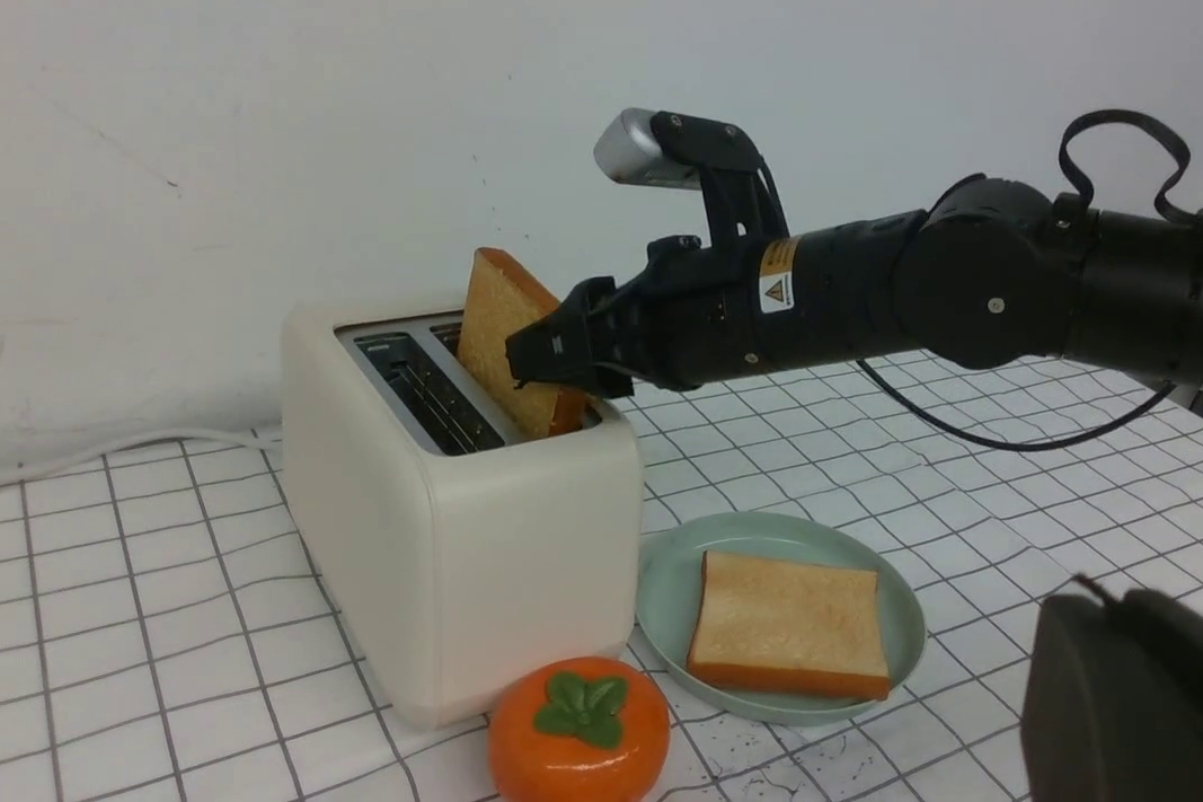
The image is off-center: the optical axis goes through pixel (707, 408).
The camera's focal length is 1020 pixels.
**Question:** Give the position of the toast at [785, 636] in the camera frame (x right, y down, z forward), in mm.
**Answer:** (44, 131, 584)

**Question:** Measured from the camera, what are the coordinates of the toaster along x right, y down, z forward? Please use mm.
**Answer:** (-109, 53, 465)

